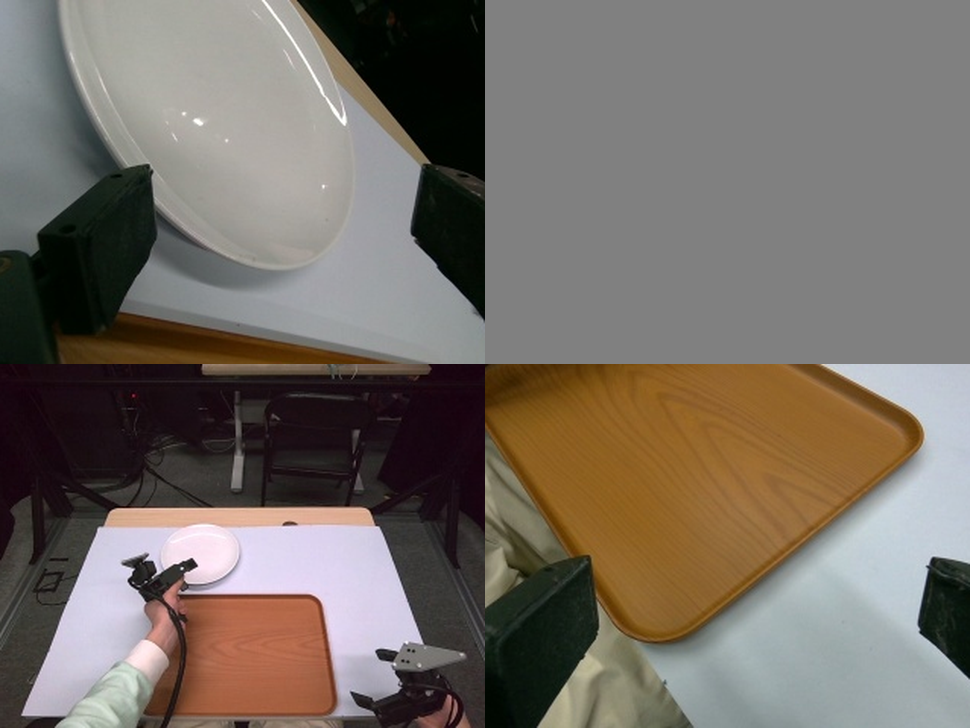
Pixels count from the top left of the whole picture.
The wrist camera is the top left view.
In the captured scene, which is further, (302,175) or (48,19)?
(302,175)

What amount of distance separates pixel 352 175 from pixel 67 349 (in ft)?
0.625

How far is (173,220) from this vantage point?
121 millimetres

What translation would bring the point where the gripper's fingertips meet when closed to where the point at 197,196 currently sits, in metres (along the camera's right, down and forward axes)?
(-0.037, 0.000, 0.036)

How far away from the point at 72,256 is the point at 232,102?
137 mm

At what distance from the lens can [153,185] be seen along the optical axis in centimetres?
12.4

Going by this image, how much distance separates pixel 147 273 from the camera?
12.5 centimetres

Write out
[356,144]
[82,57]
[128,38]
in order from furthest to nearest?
[356,144], [128,38], [82,57]

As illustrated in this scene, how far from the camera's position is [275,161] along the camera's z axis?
0.651 feet

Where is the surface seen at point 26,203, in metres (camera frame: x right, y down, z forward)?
(-0.066, 0.007, 0.105)

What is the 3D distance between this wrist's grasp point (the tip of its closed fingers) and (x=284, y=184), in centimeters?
8.7

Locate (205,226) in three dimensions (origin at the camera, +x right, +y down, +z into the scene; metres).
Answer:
(-0.015, 0.018, 0.136)

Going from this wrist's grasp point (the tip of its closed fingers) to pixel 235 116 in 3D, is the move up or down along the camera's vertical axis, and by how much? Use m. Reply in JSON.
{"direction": "up", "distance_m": 0.043}

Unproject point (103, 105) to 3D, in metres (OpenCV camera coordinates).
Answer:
(-0.048, -0.027, 0.117)

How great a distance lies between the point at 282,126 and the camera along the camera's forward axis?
213 mm

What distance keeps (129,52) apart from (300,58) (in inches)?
5.47

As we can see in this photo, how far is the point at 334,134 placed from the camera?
240mm

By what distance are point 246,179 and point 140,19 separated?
0.301 ft

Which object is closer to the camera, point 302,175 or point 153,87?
point 153,87

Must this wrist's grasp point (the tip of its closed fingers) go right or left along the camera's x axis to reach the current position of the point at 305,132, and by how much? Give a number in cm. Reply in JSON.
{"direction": "right", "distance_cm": 2.7}

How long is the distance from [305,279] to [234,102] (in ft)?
0.360

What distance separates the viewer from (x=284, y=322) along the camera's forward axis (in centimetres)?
16.7

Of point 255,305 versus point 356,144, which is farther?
point 356,144

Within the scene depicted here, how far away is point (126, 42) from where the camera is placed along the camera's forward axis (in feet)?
0.475

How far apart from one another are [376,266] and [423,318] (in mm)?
99

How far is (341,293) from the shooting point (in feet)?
0.692

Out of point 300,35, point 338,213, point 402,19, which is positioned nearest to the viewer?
point 338,213
